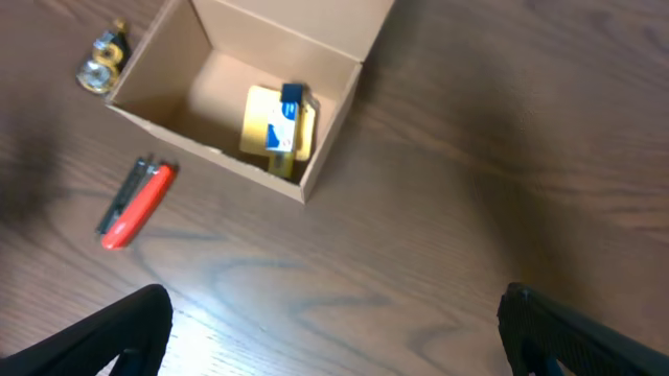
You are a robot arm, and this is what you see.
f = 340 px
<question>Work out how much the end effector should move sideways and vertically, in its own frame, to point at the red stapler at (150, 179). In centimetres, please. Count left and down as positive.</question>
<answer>[20.1, 7.5]</answer>
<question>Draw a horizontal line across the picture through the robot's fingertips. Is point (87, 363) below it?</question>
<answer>yes</answer>
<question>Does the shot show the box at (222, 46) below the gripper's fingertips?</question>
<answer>no</answer>
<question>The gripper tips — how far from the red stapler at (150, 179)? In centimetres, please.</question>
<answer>34.2</answer>
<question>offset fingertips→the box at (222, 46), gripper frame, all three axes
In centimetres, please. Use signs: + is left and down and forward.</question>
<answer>[13.4, -5.6, 36.6]</answer>
